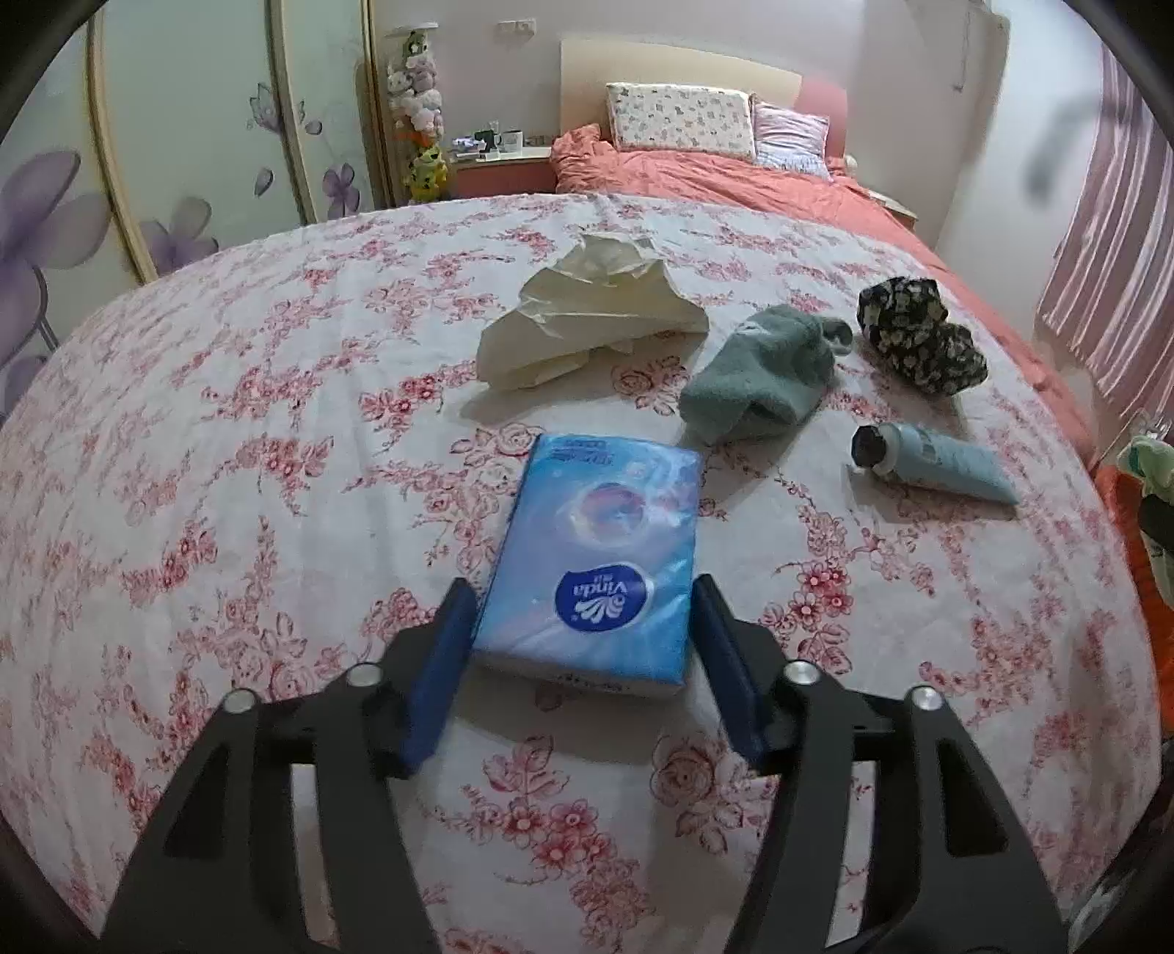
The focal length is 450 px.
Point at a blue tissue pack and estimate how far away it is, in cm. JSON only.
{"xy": [588, 544], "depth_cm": 11.1}
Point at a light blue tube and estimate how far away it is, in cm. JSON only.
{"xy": [932, 463], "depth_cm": 14.2}
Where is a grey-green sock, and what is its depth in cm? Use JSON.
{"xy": [764, 375], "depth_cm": 15.7}
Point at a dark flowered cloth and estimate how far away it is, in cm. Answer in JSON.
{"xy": [921, 335], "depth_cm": 17.7}
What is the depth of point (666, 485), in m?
0.121
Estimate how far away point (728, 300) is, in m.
0.236
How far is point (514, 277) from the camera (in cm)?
24.5
